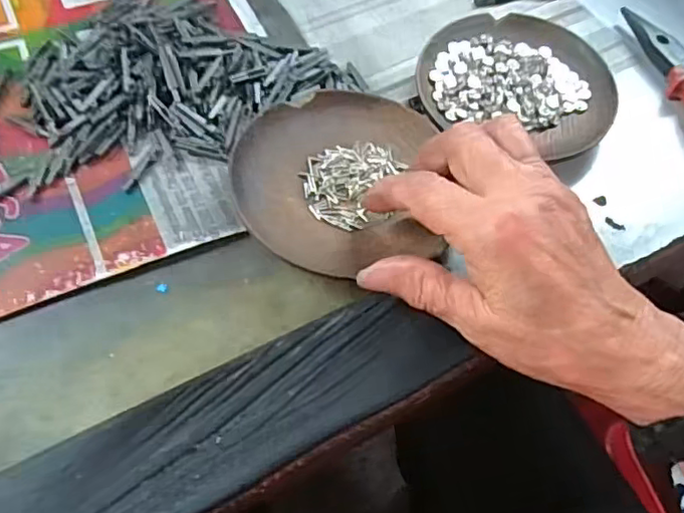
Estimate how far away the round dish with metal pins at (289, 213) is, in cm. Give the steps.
Endpoints: (240, 135), (435, 135)
Physical span: about 9.7 cm
Span in pixels = 435 - 240 = 195 px
Focal length: about 620 px
Depth = focal length * physical span / span in pixels = 620 * 9.7 / 195 = 30.8 cm
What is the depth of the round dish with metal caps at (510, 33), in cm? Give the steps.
Endpoints: (420, 53), (617, 113)
Physical span: about 12.1 cm
Span in pixels = sqrt((617 - 420)^2 + (113 - 53)^2) = 206 px
Depth = focal length * physical span / span in pixels = 620 * 12.1 / 206 = 36.4 cm
